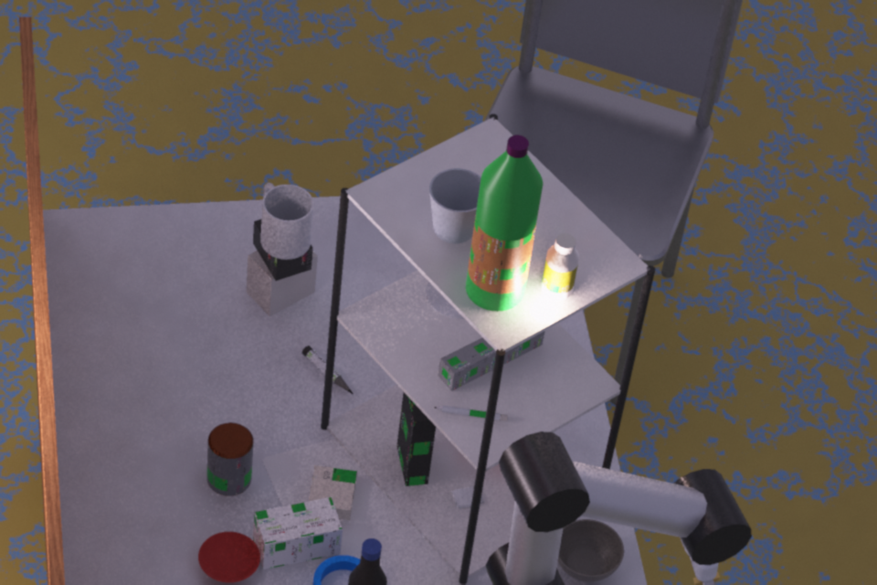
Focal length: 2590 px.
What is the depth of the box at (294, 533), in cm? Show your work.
Real size ≈ 14.1 cm
Opposite edges: (254, 541), (340, 524)
Size in pixels = √((340 - 254)² + (541 - 524)²) = 88 px
Distance = focal length × real size / size in pixels = 2590 × 14.1 / 88 = 415.0 cm
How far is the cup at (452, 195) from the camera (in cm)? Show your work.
Real size ≈ 10.9 cm
Opposite edges: (446, 241), (457, 169)
Size in pixels = √((457 - 446)² + (241 - 169)²) = 73 px
Distance = focal length × real size / size in pixels = 2590 × 10.9 / 73 = 386.7 cm
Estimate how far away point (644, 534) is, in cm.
513.1
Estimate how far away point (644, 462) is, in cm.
524.9
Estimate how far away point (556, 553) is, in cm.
386.5
